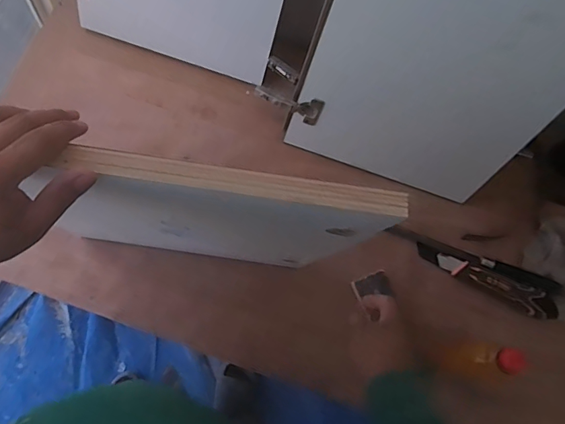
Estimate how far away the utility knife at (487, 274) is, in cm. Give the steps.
Edge pixels: (417, 240), (558, 310)
Real size across the view ≈ 27.3 cm
Size in pixels = √((558 - 417)² + (310 - 240)²) = 157 px
Focal length ≈ 450 px
Distance = focal length · real size / size in pixels = 450 · 27.3 / 157 = 78.2 cm
